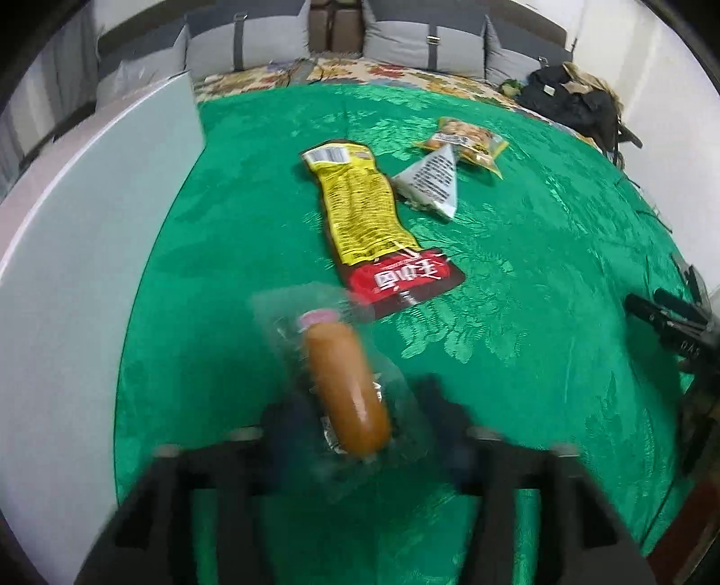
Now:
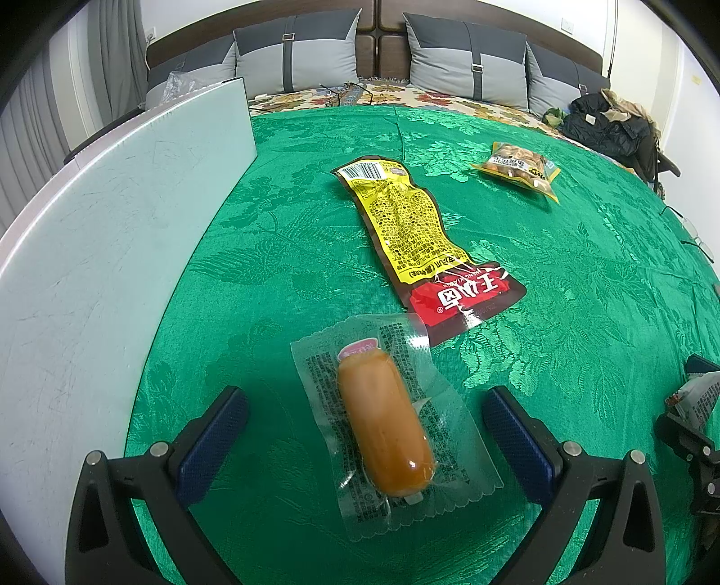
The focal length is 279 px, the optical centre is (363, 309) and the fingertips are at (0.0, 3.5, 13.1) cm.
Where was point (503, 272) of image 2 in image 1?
[445, 259]
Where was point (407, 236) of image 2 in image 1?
[355, 220]
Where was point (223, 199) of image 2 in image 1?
[177, 192]
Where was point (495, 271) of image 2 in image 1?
[436, 257]
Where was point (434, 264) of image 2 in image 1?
[376, 248]
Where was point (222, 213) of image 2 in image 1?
[177, 206]
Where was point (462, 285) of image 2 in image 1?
[401, 268]
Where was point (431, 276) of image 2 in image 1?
[371, 259]
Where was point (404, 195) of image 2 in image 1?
[362, 180]
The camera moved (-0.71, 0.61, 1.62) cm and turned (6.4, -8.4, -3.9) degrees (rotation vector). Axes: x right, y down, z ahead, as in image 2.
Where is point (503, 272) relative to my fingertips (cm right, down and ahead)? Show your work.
In image 1: (445, 259)
Lens distortion: too large to triangulate
Depth: about 14.7 cm
Right of the camera: about 8.2 cm
Down from the camera: about -2.1 cm
Offset = (right, down, depth) - fingertips = (8.2, -2.1, 14.7) - (0.0, 3.5, 13.1) = (8.2, -5.6, 1.6) cm
Between the fingers? no
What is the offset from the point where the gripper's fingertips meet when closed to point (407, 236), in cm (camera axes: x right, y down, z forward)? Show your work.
In image 1: (355, 220)
Lens distortion: too large to triangulate
Depth: about 16.3 cm
Right of the camera: about 2.7 cm
Down from the camera: about -4.4 cm
Offset = (right, down, depth) - fingertips = (2.7, -4.4, 16.3) - (0.0, 3.5, 13.1) = (2.7, -7.9, 3.2) cm
Between the fingers? no
